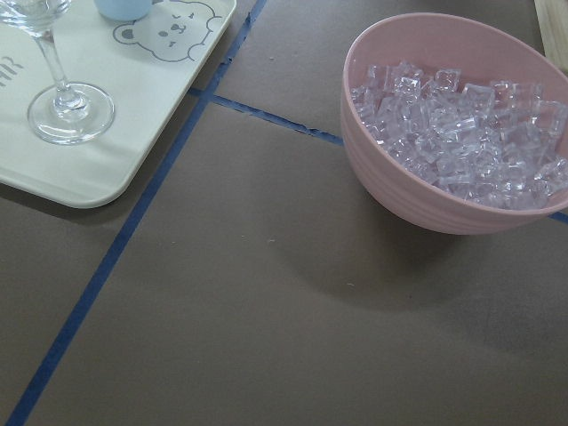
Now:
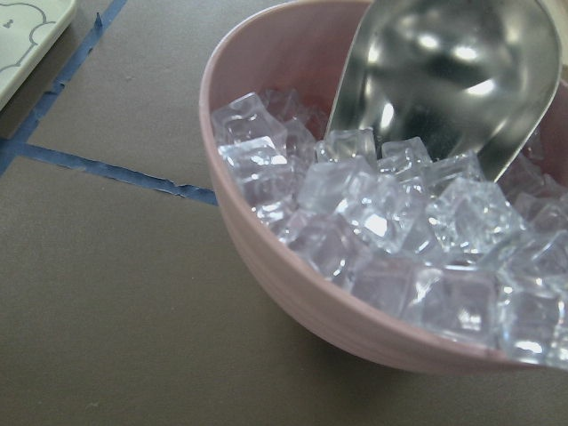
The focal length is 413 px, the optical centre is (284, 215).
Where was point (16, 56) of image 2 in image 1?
[200, 38]
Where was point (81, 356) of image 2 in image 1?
[261, 215]
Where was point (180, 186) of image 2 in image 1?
[310, 129]
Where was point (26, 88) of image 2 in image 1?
[208, 59]
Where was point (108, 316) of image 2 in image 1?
[274, 197]
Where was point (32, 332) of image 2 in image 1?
[233, 200]
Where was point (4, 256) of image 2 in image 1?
[211, 158]
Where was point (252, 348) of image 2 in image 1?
[358, 224]
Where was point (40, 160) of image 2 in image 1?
[224, 105]
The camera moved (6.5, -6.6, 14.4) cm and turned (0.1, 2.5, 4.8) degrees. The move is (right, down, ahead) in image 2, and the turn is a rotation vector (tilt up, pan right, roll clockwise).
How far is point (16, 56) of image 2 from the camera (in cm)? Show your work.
In image 1: (200, 38)
Lens distortion: small
Corrected for the turn = (200, 38) rotated by (-0.1, -2.5, -4.8) degrees = (166, 45)
Disparity in x = 166 - 16 = 150 px
Pixels from centre = 166 - 284 = -118 px
Depth = (focal length × move right - pixels from centre × move ahead) / disparity = (413 × 6.5 - (-118) × 14.4) / 150 = (2684.5 - (-1699.2)) / 150 = 4383.7 / 150 = 29.2 cm
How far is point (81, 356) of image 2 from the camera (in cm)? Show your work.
In image 1: (261, 215)
Lens distortion: small
Corrected for the turn = (261, 215) rotated by (-0.1, -2.5, -4.8) degrees = (243, 218)
Disparity in x = 243 - 81 = 162 px
Pixels from centre = 243 - 284 = -41 px
Depth = (focal length × move right - pixels from centre × move ahead) / disparity = (413 × 6.5 - (-41) × 14.4) / 162 = (2684.5 - (-590.4)) / 162 = 3274.9 / 162 = 20.2 cm
